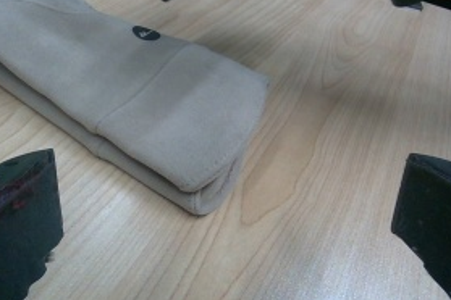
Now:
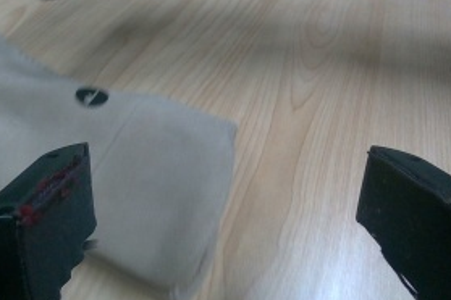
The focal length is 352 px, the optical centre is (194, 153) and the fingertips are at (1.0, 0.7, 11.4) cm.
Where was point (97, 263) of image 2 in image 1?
[128, 169]
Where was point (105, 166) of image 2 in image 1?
[150, 89]
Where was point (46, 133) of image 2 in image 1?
[102, 56]
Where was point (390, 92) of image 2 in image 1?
[414, 105]
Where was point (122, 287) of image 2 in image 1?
[147, 194]
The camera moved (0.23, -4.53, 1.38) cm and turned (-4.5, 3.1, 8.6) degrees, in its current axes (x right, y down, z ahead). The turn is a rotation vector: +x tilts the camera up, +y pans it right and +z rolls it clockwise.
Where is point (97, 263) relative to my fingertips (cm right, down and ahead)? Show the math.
Match in image 1: (128, 169)
Lens distortion: small
Corrected for the turn = (128, 169) rotated by (4.5, -3.1, -8.6) degrees = (109, 153)
Parallax in y = 153 - 263 = -110 px
Pixels from centre = 153 - 153 = 0 px
Depth = (focal length * move down - pixels from centre * move ahead) / parallax = (352 * (-4.53) - 0 * 1.38) / (-110) = (-1594.56 - 0) / (-110) = -1594.56 / (-110) = 14.5 cm
Right of the camera = (x - centre x) * depth / focal length = (97 - 194) * 14.5 / 352 = -4.0 cm
Down from the camera = (y - centre y) * depth / focal length = (263 - 153) * 14.5 / 352 = 4.5 cm
Offset = (right, down, depth) - fingertips = (-4.0, 4.5, 14.5) - (1.0, 0.7, 11.4) = (-5.0, 3.8, 3.1) cm
Between the fingers? no
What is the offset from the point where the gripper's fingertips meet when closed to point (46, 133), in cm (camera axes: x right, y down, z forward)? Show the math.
Match in image 1: (102, 56)
Lens distortion: small
Corrected for the turn = (102, 56) rotated by (4.5, -3.1, -8.6) degrees = (63, 41)
Parallax in y = 41 - 133 = -92 px
Pixels from centre = 41 - 153 = -112 px
Depth = (focal length * move down - pixels from centre * move ahead) / parallax = (352 * (-4.53) - (-112) * 1.38) / (-92) = (-1594.56 - (-154.56)) / (-92) = -1440 / (-92) = 15.7 cm
Right of the camera = (x - centre x) * depth / focal length = (46 - 194) * 15.7 / 352 = -6.6 cm
Down from the camera = (y - centre y) * depth / focal length = (133 - 153) * 15.7 / 352 = -0.9 cm
Offset = (right, down, depth) - fingertips = (-6.6, -0.9, 15.7) - (1.0, 0.7, 11.4) = (-7.6, -1.6, 4.3) cm
Between the fingers? no
